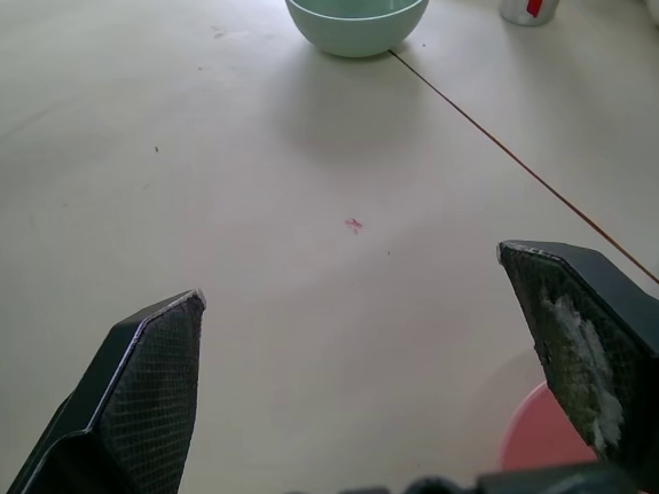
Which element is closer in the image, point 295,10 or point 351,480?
point 351,480

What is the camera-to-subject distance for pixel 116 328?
0.077 meters

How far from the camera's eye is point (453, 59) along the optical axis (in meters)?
0.405

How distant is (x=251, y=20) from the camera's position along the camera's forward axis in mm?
453

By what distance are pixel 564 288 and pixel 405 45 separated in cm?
38.7

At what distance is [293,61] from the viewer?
0.409 meters

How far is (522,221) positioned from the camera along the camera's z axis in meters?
0.317

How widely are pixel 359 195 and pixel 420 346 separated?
0.113m

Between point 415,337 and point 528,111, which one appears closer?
point 415,337

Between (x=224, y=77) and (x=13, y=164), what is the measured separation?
0.616ft

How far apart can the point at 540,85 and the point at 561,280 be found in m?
0.375

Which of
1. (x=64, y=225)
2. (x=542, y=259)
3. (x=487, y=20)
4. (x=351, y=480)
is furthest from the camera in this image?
(x=487, y=20)

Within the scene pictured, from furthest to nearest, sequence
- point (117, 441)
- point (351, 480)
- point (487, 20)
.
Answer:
point (487, 20)
point (351, 480)
point (117, 441)

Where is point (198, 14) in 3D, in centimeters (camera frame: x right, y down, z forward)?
(-13.4, -23.9, 46.0)

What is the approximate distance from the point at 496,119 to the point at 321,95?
143 mm

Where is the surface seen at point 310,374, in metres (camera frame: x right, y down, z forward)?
(-0.011, 0.071, 0.250)

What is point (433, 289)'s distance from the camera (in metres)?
0.283

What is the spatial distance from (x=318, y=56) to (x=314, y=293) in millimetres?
241

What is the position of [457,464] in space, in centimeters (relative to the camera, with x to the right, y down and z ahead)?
(6.5, 11.0, 22.7)

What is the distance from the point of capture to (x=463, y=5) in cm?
44.8

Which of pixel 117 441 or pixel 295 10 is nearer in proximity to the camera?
pixel 117 441

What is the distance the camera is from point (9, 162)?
348mm

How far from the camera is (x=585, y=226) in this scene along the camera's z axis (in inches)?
12.54
